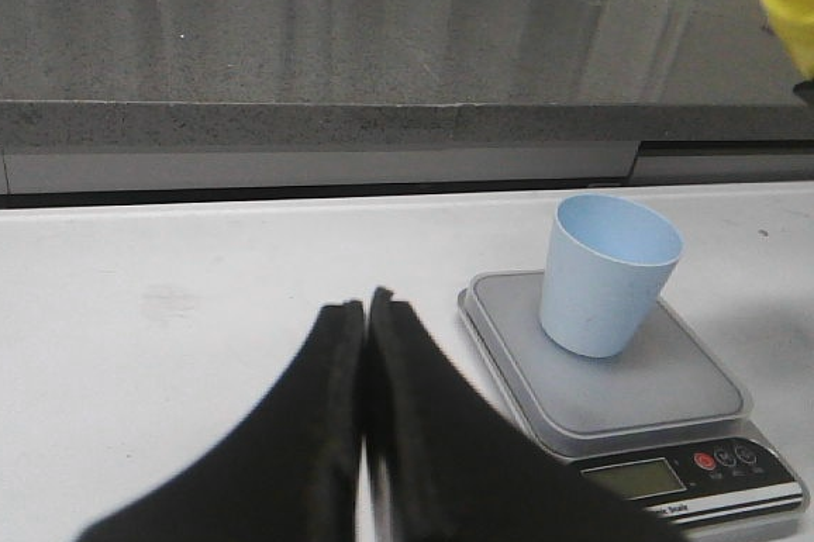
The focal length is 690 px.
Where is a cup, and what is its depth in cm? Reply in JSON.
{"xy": [596, 282], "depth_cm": 39.9}
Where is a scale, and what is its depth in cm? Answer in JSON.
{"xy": [649, 420], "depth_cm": 40.1}
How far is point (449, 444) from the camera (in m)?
0.07
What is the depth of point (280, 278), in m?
0.53
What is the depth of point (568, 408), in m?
0.40
